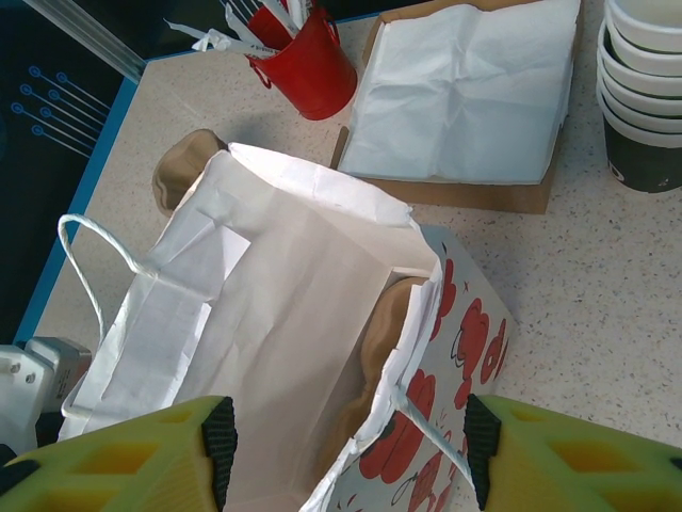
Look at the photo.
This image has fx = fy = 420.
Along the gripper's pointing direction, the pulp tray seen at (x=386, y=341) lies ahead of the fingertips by 230mm.
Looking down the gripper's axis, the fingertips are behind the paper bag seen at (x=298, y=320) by 178mm.
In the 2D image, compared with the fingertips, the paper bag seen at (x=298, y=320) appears higher.
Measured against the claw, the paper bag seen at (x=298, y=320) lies left.
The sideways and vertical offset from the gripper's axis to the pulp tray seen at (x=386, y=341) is 36mm to the right and 155mm down.
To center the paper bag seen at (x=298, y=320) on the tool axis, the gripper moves 33mm to the left and 97mm down.
